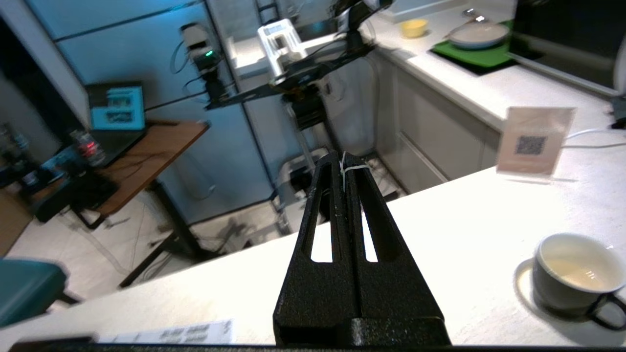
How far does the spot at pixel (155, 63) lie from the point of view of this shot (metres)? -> 1.53
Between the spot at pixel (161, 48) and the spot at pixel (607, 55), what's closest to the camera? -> spot at pixel (607, 55)
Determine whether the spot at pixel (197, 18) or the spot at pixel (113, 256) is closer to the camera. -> spot at pixel (197, 18)
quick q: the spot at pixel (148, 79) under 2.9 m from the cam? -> yes
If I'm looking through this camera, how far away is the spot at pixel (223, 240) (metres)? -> 1.88
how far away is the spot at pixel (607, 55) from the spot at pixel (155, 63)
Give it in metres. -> 1.66
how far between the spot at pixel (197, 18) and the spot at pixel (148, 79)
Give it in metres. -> 0.39
